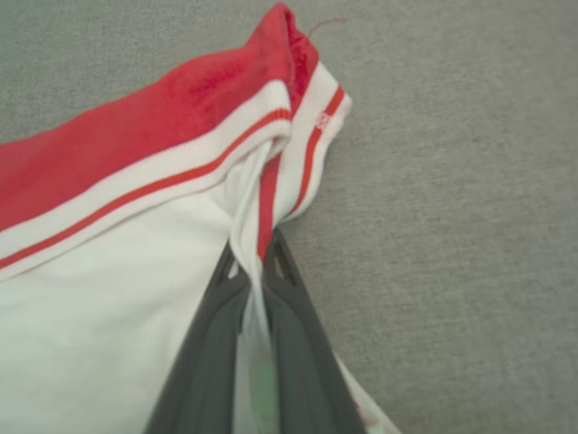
[request] 9 centimetres: is the spot at pixel (24,273) farther than that from the camera?
[reply] Yes
[request] Camera distance of the spot at pixel (96,195), in centimetres? No need to be exact. Number only.
[reply] 13
[request] What distance is the spot at pixel (381,271) from the camera at, in centimetres? No need to be exact. Number only.
[reply] 12
[request] Looking at this photo, what's the depth of the spot at pixel (475,425), in centimetres? No need to be exact. Number only.
[reply] 11
